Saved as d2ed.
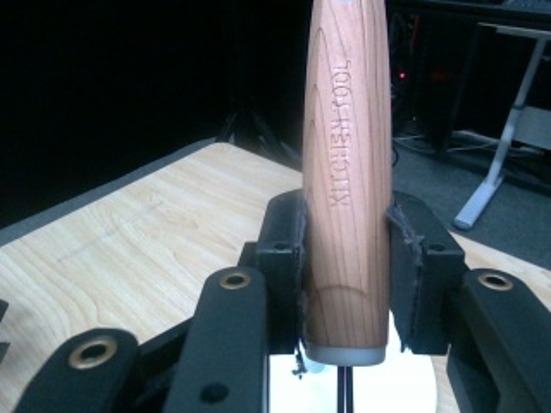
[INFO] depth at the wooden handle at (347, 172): 0.3 ft
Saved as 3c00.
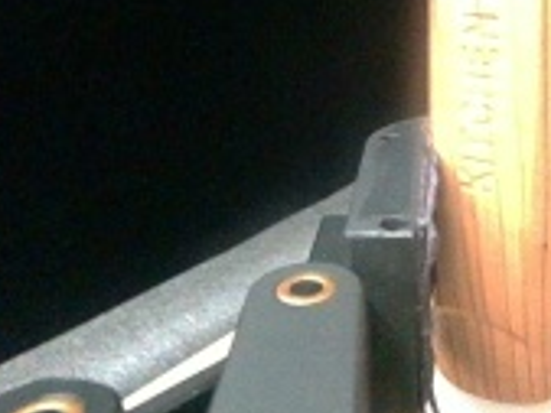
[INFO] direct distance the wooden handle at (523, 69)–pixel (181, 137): 4.5 ft
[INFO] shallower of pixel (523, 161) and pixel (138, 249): pixel (523, 161)
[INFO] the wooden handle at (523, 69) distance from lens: 0.3 ft
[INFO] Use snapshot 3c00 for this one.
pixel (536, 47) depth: 0.3 ft
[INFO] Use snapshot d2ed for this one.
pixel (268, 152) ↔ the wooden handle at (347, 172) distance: 5.0 ft
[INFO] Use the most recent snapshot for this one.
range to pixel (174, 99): 4.5 ft
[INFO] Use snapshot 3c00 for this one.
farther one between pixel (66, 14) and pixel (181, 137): pixel (181, 137)
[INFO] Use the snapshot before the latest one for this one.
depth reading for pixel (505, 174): 5.2 ft
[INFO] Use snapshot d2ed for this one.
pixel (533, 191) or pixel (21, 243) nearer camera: pixel (21, 243)
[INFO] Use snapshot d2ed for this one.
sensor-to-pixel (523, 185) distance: 5.0 ft
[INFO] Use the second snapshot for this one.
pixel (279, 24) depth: 4.7 ft
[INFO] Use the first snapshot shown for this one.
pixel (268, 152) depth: 5.2 ft
